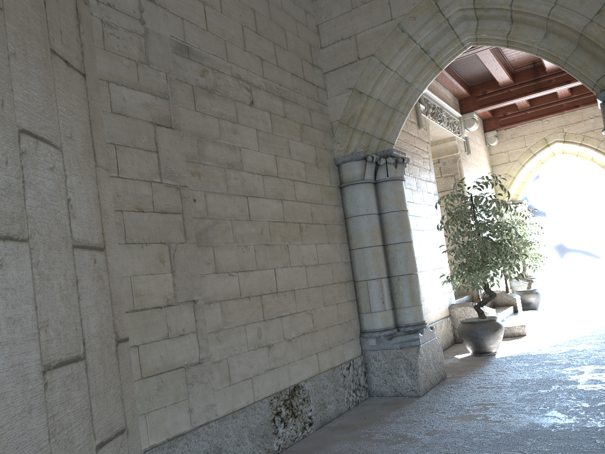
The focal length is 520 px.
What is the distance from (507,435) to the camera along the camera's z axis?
2.53 m

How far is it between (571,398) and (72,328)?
8.89 feet

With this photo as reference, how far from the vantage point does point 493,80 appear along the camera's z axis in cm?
725

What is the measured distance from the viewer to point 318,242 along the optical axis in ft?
11.3

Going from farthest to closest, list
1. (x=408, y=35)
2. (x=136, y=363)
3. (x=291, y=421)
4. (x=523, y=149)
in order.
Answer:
(x=523, y=149) > (x=408, y=35) > (x=291, y=421) > (x=136, y=363)

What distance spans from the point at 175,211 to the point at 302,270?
1.07 meters

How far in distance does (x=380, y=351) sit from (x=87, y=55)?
2.59 meters

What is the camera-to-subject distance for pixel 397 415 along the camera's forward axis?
316 centimetres

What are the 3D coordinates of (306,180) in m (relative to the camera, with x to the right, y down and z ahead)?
(0.03, -0.47, 3.45)

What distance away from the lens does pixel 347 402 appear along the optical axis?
135 inches

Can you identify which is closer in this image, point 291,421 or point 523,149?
point 291,421

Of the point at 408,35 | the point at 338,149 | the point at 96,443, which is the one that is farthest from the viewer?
the point at 338,149

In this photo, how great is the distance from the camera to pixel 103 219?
1987mm

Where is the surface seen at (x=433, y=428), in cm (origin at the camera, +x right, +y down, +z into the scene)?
(70, 95, 281)

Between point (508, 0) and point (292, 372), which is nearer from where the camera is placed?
point (292, 372)

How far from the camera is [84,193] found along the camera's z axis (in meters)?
1.86

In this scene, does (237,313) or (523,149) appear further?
(523,149)

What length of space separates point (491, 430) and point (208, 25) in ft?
8.44

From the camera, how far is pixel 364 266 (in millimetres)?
3721

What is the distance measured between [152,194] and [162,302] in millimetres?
475

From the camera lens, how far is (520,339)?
5.30 meters

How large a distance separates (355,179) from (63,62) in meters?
2.28

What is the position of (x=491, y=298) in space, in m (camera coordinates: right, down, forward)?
(1.71, 0.42, 4.73)
